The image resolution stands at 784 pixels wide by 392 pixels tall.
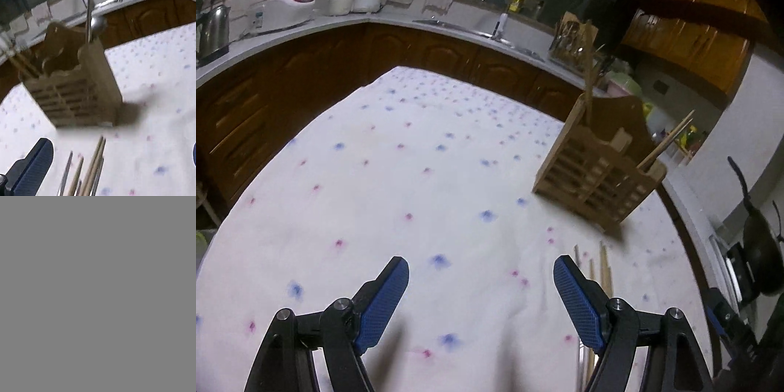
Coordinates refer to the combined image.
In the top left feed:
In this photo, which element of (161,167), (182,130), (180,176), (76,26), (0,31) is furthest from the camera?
(0,31)

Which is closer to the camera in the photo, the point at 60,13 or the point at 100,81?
the point at 100,81

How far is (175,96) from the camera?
0.298 metres

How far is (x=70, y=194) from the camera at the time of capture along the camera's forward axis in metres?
0.232

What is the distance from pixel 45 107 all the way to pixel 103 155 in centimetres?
14.7

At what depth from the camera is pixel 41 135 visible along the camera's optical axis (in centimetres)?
38.1

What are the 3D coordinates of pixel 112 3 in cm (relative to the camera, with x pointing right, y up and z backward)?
(9.8, 72.7, -133.2)

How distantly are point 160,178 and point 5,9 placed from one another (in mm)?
2438

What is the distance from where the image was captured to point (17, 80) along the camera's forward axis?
1600 mm

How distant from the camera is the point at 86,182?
24.0 cm

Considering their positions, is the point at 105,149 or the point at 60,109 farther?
the point at 60,109

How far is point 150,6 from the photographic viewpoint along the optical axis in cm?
113.0

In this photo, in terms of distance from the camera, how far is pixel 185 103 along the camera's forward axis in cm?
27.5

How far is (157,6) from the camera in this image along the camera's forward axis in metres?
1.120

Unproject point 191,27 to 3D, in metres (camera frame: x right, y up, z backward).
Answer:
(0.280, 0.216, -0.497)

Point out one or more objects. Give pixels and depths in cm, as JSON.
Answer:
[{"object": "holder", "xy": [75, 89], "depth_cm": 28.7}, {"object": "spoon", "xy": [98, 24], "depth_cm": 28.5}]

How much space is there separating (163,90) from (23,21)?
194.9cm

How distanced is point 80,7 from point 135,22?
737mm
